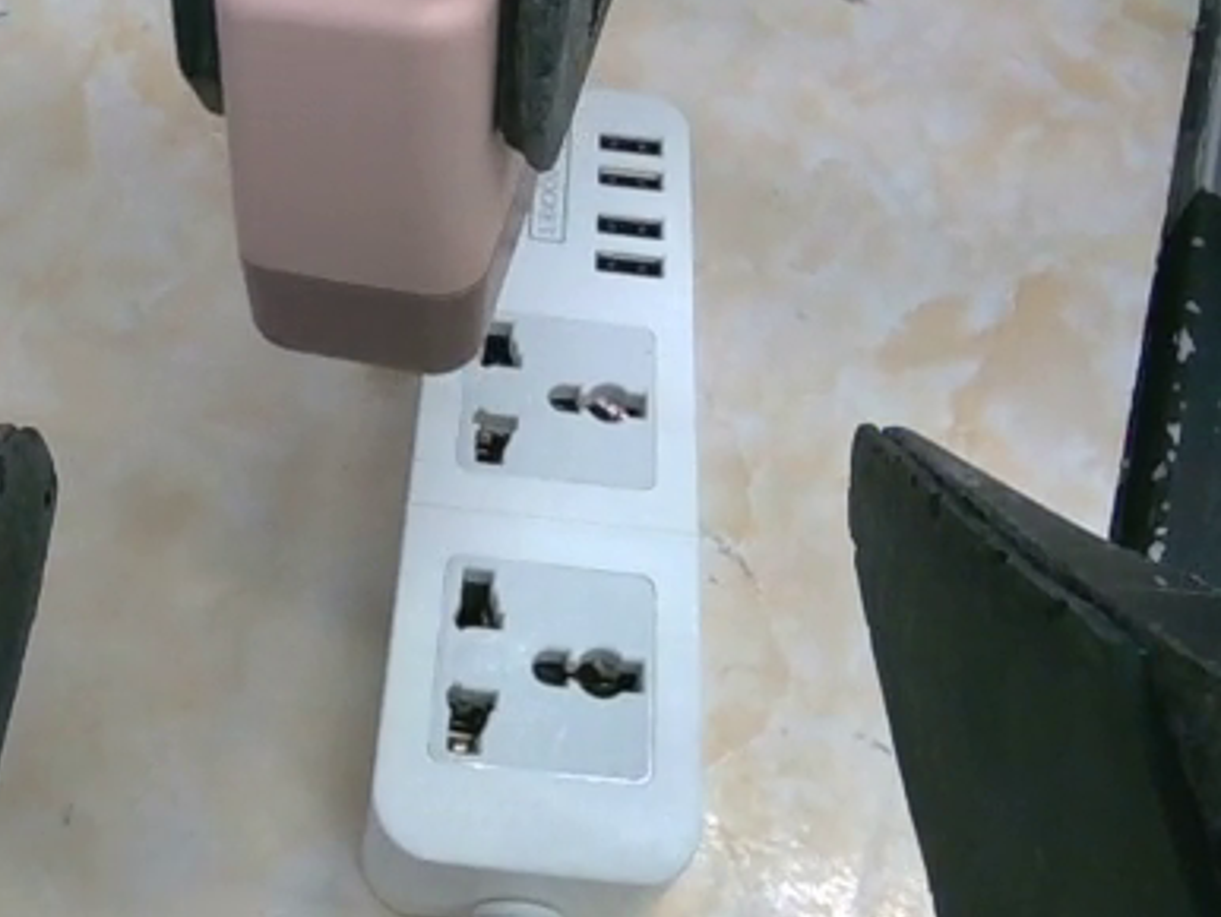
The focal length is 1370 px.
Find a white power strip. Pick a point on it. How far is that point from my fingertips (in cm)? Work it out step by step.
Where the fingertips would meet: pixel (445, 462), depth ≈ 14.9 cm
White power strip: pixel (539, 719), depth ≈ 20.4 cm
Ahead = object depth - fingertip depth = 20.4 - 14.9 = 5.5 cm
Right of the fingertips ≈ 1.4 cm
Down from the fingertips ≈ 4.6 cm
Straight-line distance = sqrt(ahead^2 + right^2 + down^2) = sqrt(5.5^2 + 1.4^2 + 4.6^2) = 7.3 cm
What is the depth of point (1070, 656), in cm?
9.6
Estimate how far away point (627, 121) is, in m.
0.28
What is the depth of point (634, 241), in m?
0.26
